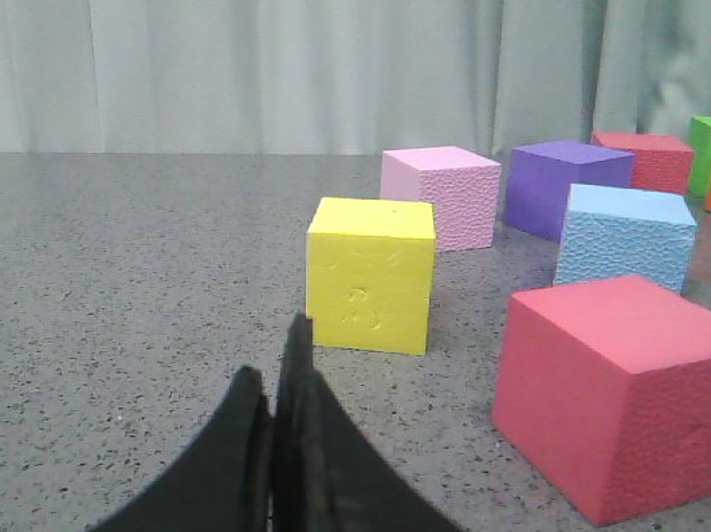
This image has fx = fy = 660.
gripper opening for the yellow cube - 6.0 cm
range to the yellow cube - 31.3 cm
